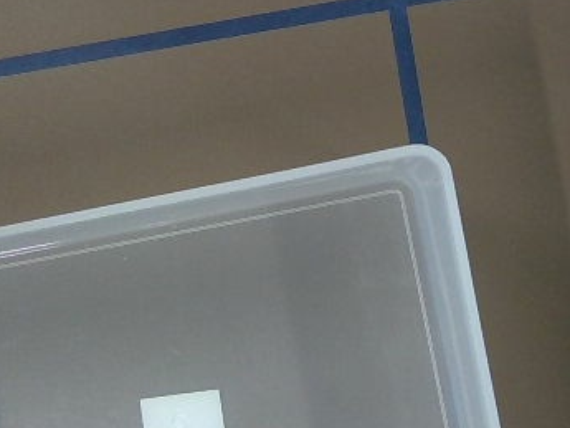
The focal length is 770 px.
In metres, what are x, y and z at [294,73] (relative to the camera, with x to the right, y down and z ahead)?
(0.006, -0.078, 0.425)

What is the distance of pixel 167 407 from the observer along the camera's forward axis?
43.2 cm

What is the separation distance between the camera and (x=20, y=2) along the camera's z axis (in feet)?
1.44

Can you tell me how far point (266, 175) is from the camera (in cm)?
42.3

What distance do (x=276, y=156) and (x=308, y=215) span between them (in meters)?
0.04

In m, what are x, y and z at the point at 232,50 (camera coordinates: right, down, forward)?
(-0.029, -0.091, 0.428)

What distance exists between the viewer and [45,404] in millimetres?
438

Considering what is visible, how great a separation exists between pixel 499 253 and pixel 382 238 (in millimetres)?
64

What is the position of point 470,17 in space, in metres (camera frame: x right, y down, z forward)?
(0.101, -0.108, 0.416)

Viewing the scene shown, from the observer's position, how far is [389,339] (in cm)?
42.2

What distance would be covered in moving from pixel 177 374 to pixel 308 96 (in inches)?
6.71

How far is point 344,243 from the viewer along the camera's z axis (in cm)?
42.3

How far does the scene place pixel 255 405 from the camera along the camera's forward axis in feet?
1.41

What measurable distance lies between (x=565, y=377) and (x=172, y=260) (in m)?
0.22

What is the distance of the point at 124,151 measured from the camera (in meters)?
0.43

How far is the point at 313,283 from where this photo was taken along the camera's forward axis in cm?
42.5

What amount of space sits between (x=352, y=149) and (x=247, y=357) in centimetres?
12.9

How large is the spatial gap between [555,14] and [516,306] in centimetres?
16.1
